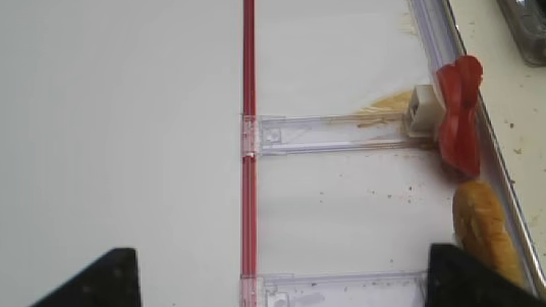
Input: What distance along the pointing axis separates the jaws from the red strip seen at (249, 201), in inches? A rough figure will do. Number only.
Output: 9
Input: Say whether the arm needs to shift left or right to align with the tray seen at (542, 112).
Output: right
Input: What's the remaining forward stroke to the tray seen at (542, 112), in inches? A rough figure will do. Number only.
Output: 11
